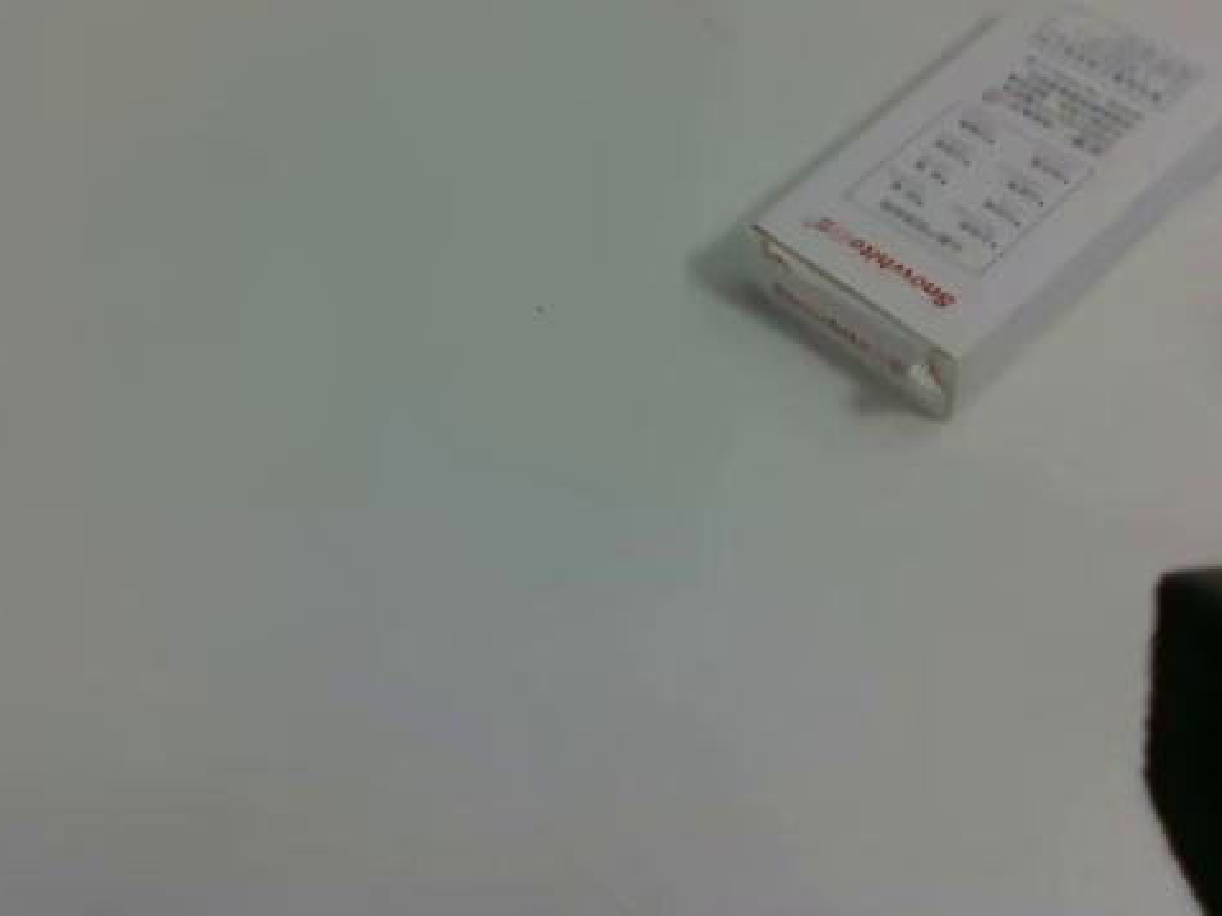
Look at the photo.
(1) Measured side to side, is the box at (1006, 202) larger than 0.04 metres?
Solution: Yep
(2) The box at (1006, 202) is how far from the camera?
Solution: Along the camera's viewing axis, the box at (1006, 202) is 45.7 centimetres out.
